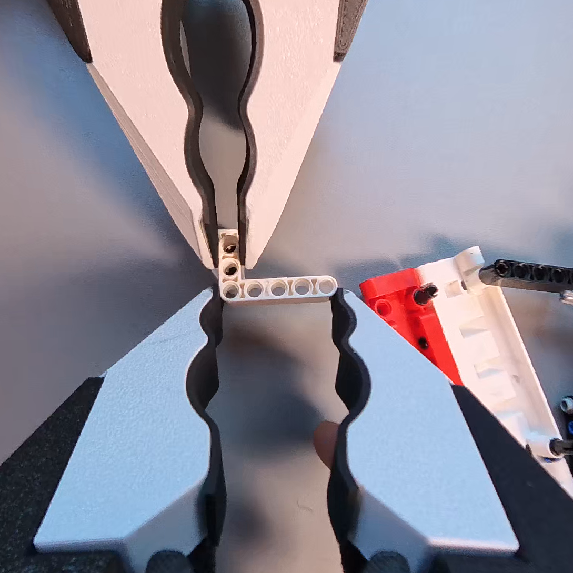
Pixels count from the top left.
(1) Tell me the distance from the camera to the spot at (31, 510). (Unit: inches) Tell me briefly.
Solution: I'd estimate 2.4 inches.
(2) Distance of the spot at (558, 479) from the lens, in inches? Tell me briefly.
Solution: That's 5.5 inches.
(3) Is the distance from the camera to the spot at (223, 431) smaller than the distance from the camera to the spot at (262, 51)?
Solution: No
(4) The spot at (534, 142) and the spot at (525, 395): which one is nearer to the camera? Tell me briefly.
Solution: The spot at (525, 395).
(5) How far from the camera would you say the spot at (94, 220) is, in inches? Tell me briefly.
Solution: It's about 6.7 inches away.
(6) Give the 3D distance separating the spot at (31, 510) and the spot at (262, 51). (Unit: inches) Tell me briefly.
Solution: roughly 4.3 inches
